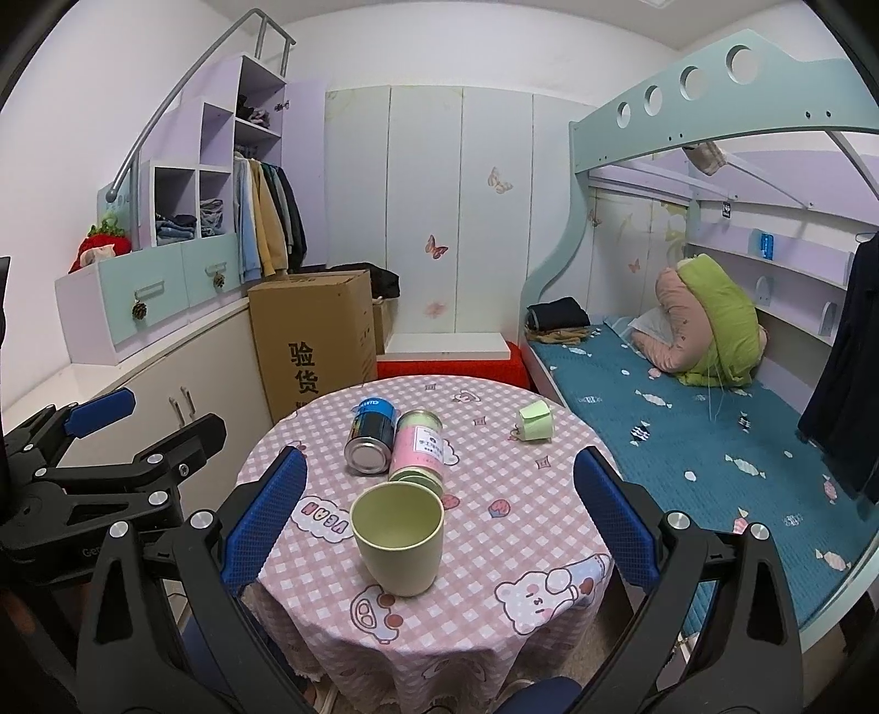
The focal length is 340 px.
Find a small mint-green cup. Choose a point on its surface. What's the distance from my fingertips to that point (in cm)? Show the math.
Where the fingertips would meet: pixel (443, 446), depth ~ 12.9 cm
Small mint-green cup: pixel (536, 420), depth ~ 48.6 cm
Forward = object depth - fingertip depth = 48.6 - 12.9 = 35.7 cm
Right of the fingertips ~ 14.2 cm
Down from the fingertips ~ 6.5 cm
Total distance = sqrt(forward**2 + right**2 + down**2) = sqrt(35.7**2 + 14.2**2 + 6.5**2) = 39.0 cm
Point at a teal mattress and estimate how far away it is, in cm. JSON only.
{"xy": [660, 418], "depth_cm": 101.4}
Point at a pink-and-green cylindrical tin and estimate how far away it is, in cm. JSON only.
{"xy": [419, 448], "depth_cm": 39.9}
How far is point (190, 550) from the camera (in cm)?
5.3
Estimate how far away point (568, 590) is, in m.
0.261
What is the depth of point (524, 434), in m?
0.496
